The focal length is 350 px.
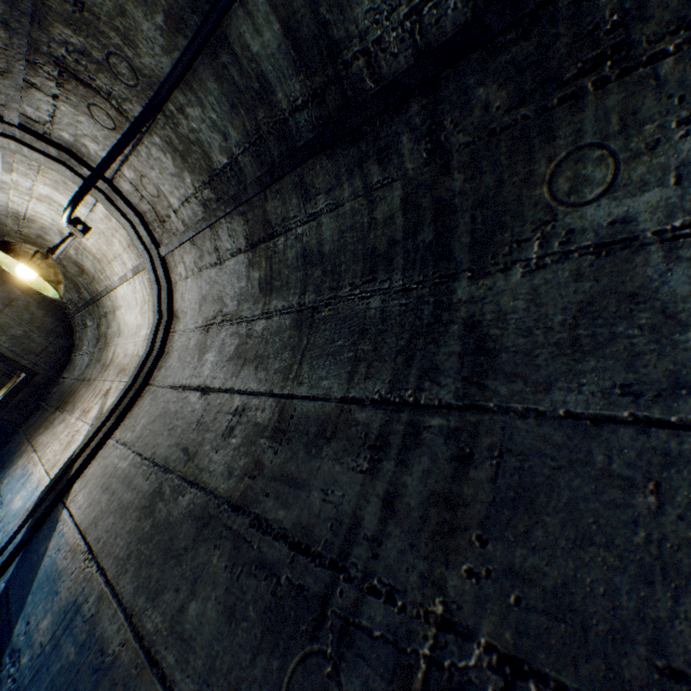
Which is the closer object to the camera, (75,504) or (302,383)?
(302,383)

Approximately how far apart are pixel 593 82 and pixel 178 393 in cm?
177

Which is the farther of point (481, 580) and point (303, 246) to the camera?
point (303, 246)

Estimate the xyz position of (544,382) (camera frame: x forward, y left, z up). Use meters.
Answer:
(0.60, -0.35, -0.06)

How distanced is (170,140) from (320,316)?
1.12 m

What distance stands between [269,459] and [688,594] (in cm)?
82

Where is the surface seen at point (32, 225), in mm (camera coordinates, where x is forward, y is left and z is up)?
(2781, 2516, 969)

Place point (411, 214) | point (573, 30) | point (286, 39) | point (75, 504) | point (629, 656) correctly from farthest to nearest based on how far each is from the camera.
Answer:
point (75, 504)
point (286, 39)
point (411, 214)
point (573, 30)
point (629, 656)

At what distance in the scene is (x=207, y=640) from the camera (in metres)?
0.71

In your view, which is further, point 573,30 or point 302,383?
point 302,383

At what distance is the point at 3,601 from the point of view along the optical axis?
4.56 ft

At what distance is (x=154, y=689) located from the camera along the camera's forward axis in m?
0.71

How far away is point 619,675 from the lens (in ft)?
1.23

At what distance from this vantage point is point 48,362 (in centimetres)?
443

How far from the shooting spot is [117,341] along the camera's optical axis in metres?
3.04

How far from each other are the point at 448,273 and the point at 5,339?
547 cm

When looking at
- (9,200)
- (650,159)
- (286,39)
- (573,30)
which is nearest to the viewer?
(650,159)

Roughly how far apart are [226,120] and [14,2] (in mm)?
701

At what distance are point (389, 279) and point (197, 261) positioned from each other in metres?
1.32

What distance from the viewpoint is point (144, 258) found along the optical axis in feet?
7.22

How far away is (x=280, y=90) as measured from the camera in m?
1.11

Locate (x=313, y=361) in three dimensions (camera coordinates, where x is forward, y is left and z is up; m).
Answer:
(1.07, 0.10, -0.05)

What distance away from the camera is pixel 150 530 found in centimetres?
109
